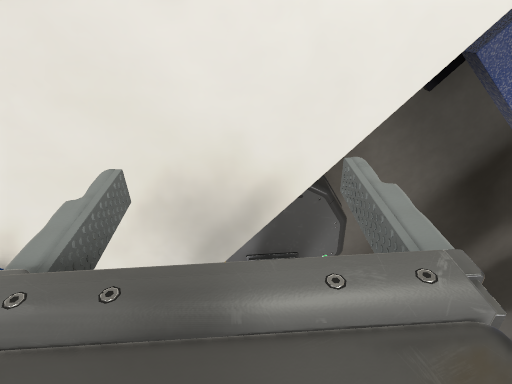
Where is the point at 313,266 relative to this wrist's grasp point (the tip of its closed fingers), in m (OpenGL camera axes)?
(0.024, -0.024, 0.088)

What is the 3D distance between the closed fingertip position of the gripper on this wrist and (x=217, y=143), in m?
0.192

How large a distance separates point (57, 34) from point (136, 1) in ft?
0.263

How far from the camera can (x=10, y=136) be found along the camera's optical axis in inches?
13.06

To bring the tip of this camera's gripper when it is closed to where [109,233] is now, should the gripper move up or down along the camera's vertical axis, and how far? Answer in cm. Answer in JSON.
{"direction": "down", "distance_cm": 2.5}

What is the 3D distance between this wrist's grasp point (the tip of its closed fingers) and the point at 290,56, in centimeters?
19.4

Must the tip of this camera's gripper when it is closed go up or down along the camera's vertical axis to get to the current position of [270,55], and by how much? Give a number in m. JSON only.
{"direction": "up", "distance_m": 0.126}

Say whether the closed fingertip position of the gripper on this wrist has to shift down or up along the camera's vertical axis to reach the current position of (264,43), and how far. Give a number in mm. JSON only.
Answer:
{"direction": "up", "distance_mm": 135}

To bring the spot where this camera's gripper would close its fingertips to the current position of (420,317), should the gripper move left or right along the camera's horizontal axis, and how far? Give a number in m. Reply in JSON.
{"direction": "right", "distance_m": 0.043}

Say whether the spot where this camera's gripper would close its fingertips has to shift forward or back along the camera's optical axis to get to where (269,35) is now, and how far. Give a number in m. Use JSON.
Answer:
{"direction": "forward", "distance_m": 0.131}

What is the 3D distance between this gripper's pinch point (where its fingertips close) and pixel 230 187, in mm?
213

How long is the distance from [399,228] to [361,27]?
0.256 m

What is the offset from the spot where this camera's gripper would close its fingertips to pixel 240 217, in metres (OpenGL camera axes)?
(-0.009, -0.039, -0.235)

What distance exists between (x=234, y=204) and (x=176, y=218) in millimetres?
76

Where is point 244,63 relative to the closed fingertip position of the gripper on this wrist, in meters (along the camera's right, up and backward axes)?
(0.000, 0.119, -0.143)

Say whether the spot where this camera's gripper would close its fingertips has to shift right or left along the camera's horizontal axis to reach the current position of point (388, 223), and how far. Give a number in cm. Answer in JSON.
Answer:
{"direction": "right", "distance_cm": 5.8}

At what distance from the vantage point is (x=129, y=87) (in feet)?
1.025

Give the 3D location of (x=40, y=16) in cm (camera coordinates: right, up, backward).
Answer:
(-19.1, 15.5, -27.8)

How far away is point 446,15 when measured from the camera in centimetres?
29.3

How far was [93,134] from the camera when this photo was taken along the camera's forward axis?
1.099ft
